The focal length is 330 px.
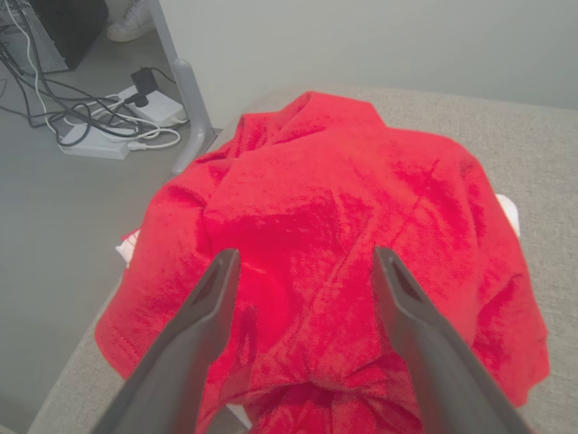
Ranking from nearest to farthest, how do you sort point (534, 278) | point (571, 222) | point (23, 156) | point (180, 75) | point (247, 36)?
point (534, 278) < point (571, 222) < point (247, 36) < point (180, 75) < point (23, 156)

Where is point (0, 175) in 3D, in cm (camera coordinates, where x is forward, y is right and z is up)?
(94.3, -78.8, 11.3)

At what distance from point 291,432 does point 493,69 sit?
1.975 feet

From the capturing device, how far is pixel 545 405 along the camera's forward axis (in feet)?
0.473

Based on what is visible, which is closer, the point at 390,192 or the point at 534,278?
the point at 390,192

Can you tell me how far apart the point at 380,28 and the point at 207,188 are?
500 mm

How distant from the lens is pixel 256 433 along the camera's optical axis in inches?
5.83

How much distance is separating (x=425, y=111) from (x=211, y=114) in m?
0.568

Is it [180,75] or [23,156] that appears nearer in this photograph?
[180,75]

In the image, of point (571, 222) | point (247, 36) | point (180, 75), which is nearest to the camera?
point (571, 222)

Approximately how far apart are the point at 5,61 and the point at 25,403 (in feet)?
3.856

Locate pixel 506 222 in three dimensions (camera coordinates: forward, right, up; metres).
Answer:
(0.127, 0.087, -0.002)

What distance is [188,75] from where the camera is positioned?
71.3 cm

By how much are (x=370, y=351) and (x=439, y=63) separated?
1.886 feet

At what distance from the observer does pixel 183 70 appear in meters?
0.708

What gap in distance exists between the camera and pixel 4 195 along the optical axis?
886mm

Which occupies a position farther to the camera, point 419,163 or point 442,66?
point 442,66

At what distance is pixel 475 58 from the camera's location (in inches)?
20.20

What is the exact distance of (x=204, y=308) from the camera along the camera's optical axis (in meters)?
0.079

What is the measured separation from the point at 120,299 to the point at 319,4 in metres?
0.543

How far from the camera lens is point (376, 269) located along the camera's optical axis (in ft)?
0.316

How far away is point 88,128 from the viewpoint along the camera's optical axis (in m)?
0.987

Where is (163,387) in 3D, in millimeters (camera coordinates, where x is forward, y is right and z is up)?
(62, -23, -32)
